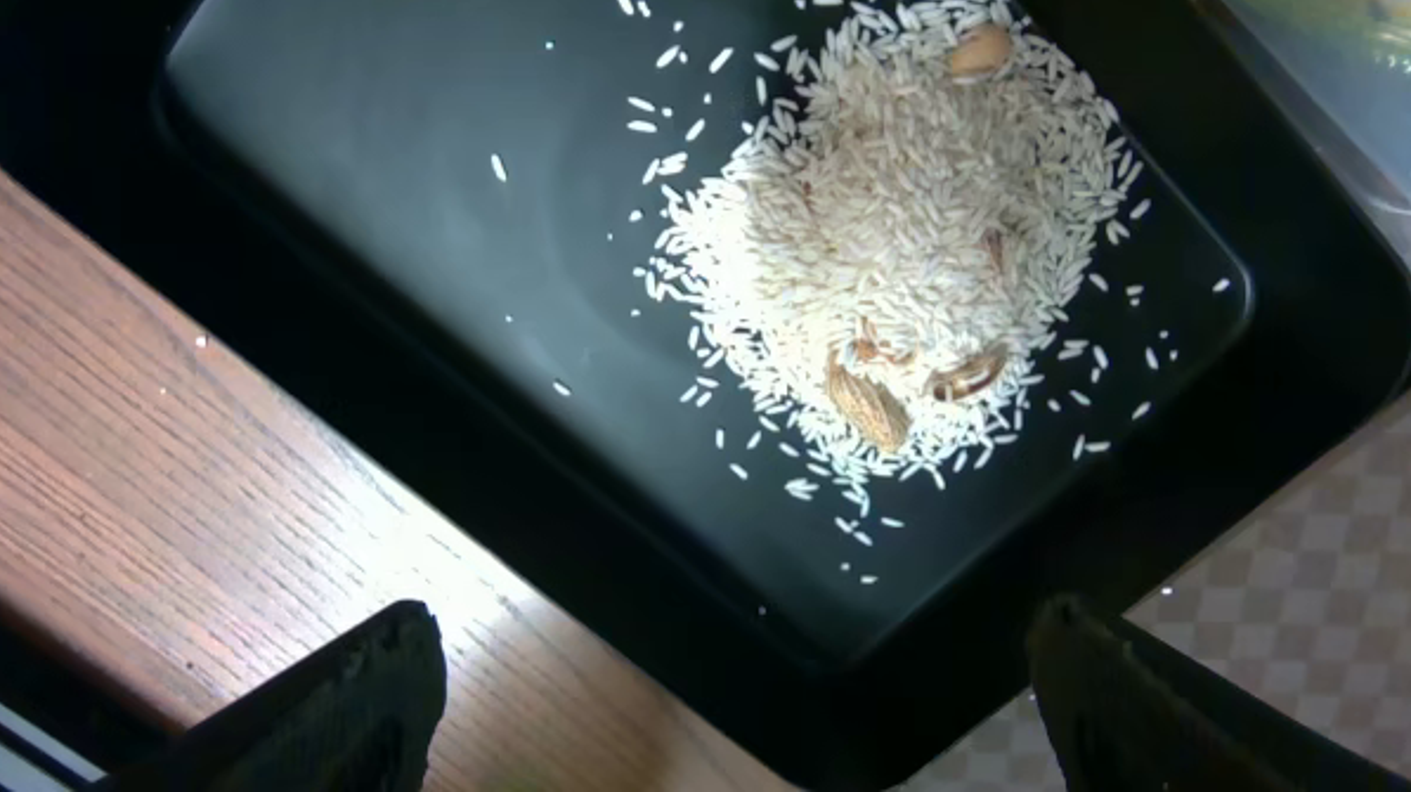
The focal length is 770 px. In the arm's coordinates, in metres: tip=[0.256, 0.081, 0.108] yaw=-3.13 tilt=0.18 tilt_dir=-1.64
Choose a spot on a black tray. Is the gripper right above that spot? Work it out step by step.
Black tray: pixel (844, 686)
Spot straight below the gripper: (722, 375)
Gap right in the image ~ 0.037 m
Gap up in the image ~ -0.097 m
Image right, in the arm's axes = (cos(yaw), sin(yaw)) = (cos(-3.13), sin(-3.13)) = (-1.000, -0.012)
Image up, in the arm's axes = (-sin(yaw), cos(yaw)) = (0.012, -1.000)
Move = gap right * image right + gap up * image up = 0.037 * (-1.000, -0.012) + (-0.097) * (0.012, -1.000) = (-0.038, 0.097) m
Goal = tip + move = (0.256, 0.081) + (-0.038, 0.097) = (0.218, 0.178) m
Length of the move = sqrt((-0.038)**2 + 0.097**2) = 0.104 m
Lined up (within 0.02 m)? 0.104 >= 0.02, so no
